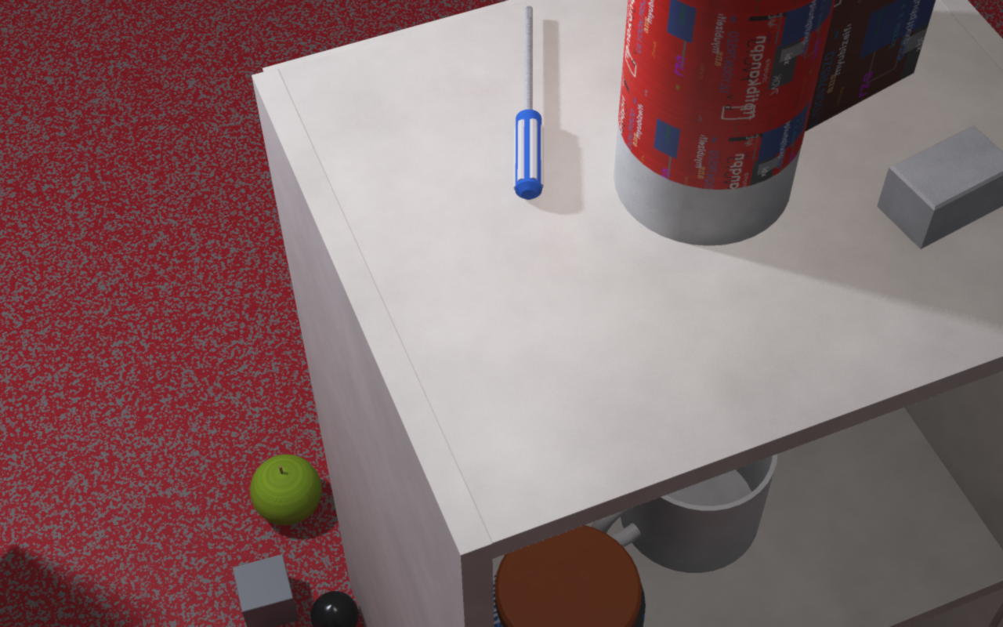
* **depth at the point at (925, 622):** 1.057 m
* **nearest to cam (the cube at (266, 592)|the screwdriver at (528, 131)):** The screwdriver
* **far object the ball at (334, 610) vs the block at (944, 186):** The ball
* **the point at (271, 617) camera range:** 1.203 m
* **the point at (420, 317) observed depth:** 0.667 m
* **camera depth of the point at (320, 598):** 1.196 m
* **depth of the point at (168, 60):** 1.636 m
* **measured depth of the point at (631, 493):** 0.612 m
